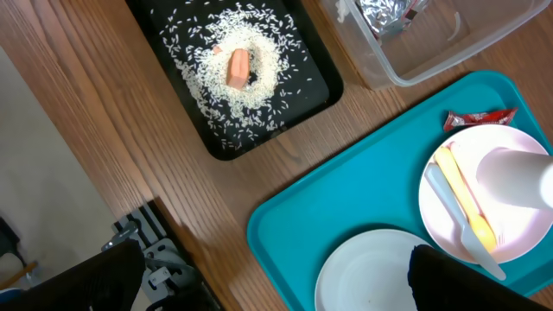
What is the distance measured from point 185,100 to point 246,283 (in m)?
0.268

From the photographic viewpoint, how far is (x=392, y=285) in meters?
0.389

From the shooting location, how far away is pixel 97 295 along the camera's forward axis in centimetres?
7.2

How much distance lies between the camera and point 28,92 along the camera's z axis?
1049 mm

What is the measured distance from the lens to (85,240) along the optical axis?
1.083 meters

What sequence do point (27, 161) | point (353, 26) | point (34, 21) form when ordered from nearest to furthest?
1. point (353, 26)
2. point (34, 21)
3. point (27, 161)

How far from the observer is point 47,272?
1.087m

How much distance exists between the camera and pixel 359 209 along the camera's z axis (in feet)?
1.266

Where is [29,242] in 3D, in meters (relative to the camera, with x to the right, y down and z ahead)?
(-0.967, 0.335, 1.085)

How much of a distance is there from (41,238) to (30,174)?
249 mm

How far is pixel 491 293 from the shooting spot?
0.205ft

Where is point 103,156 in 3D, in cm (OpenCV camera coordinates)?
(-23.8, 0.0, 38.0)

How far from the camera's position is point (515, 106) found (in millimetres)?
372

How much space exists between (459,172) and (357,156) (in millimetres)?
136

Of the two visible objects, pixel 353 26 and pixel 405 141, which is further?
pixel 405 141

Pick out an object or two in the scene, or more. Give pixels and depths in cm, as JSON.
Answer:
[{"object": "red wrapper", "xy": [479, 118], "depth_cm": 37.2}, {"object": "yellow utensil", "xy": [463, 199], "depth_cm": 37.3}, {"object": "orange square", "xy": [237, 66], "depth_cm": 33.5}, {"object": "black tray", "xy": [301, 78], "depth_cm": 37.6}]

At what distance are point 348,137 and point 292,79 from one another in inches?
4.29

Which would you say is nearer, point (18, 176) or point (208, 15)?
point (208, 15)
